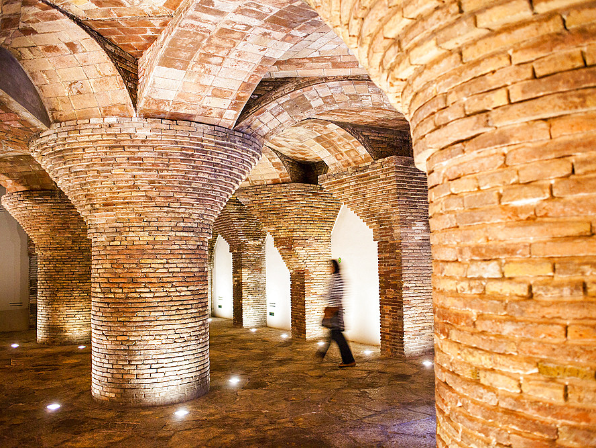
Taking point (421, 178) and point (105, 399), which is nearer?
point (105, 399)

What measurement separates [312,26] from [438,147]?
3402 millimetres

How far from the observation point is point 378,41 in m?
2.28

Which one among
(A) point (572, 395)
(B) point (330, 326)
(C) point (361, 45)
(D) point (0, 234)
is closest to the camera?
(A) point (572, 395)

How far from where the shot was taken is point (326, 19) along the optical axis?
276 centimetres

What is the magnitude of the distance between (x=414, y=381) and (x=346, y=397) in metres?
1.26

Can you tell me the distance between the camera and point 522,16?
1.70 m

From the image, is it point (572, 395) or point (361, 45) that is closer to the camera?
point (572, 395)

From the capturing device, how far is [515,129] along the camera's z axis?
1729 millimetres

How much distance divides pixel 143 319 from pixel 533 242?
5.36 metres

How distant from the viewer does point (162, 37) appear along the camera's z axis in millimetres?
5197

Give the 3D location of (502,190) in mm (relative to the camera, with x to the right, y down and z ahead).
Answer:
(737, -121, 1766)

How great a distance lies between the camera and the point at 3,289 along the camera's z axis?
47.0 feet

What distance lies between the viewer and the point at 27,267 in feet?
48.2

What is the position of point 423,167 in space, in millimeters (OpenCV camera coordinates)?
(613, -275, 2403)

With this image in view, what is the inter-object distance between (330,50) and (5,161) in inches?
298

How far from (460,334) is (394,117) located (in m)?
6.59

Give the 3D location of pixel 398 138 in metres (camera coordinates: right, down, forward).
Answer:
(1.81, -1.54, 8.83)

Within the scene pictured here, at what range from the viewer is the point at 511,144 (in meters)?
1.74

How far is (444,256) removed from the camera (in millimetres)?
2053

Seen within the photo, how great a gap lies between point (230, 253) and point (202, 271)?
9265mm

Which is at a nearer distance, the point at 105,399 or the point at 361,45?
the point at 361,45

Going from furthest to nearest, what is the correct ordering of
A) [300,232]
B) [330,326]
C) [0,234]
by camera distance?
1. [0,234]
2. [300,232]
3. [330,326]
